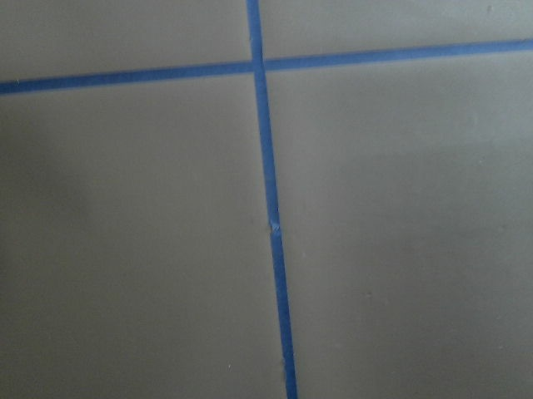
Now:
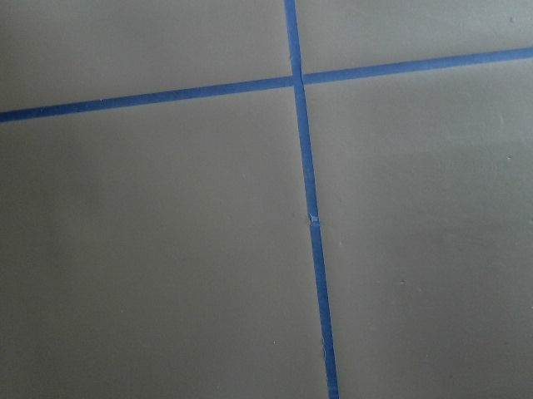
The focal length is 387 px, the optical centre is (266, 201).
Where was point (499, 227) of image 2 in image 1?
[470, 234]
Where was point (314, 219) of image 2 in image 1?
[275, 226]
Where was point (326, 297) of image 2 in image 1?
[287, 312]
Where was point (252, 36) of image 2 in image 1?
[205, 12]
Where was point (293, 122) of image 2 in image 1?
[252, 115]
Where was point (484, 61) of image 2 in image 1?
[460, 54]
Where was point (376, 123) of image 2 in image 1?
[344, 119]
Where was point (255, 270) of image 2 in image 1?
[207, 284]
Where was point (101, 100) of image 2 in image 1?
[17, 81]
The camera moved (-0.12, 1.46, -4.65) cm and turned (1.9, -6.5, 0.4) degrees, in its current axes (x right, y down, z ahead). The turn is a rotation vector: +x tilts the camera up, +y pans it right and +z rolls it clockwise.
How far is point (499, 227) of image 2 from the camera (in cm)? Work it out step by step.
Same point in image 1: (470, 234)
Lens distortion: small
Corrected for the turn = (470, 234) rotated by (-1.9, 6.5, -0.4) degrees = (531, 248)
Disparity in x = 531 − 499 = 32 px
Pixels from centre = 531 − 266 = 265 px
Depth = (focal length × move right − pixels from centre × move ahead) / disparity = (387 × (-0.12) − 265 × (-4.65)) / 32 = (-46.44 − (-1232.25)) / 32 = 1185.81 / 32 = 37.1 cm
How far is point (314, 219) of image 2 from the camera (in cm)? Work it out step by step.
Same point in image 1: (275, 226)
Lens distortion: small
Corrected for the turn = (275, 226) rotated by (-1.9, 6.5, -0.4) degrees = (320, 239)
Disparity in y = 239 − 219 = 20 px
Pixels from centre = 239 − 201 = 38 px
Depth = (focal length × move down − pixels from centre × move ahead) / disparity = (387 × 1.46 − 38 × (-4.65)) / 20 = (565.02 − (-176.7)) / 20 = 741.72 / 20 = 37.1 cm
